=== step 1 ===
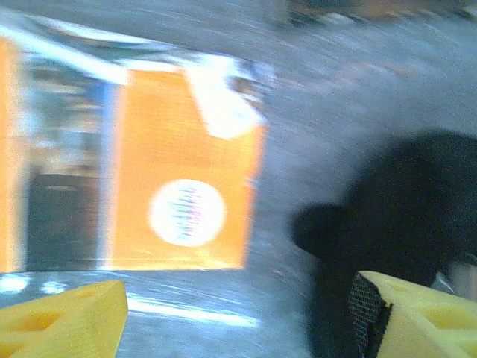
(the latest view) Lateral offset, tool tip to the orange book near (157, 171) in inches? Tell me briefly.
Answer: 2.3 in to the left, roughly.
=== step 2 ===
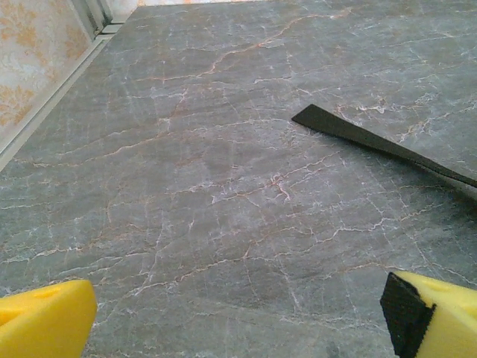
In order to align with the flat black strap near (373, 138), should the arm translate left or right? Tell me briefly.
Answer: I'm going with right.
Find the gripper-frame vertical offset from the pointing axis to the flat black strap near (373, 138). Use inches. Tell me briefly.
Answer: Moving 0.3 in up aligns it.
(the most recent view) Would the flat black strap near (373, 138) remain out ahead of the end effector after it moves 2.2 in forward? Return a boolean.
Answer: True
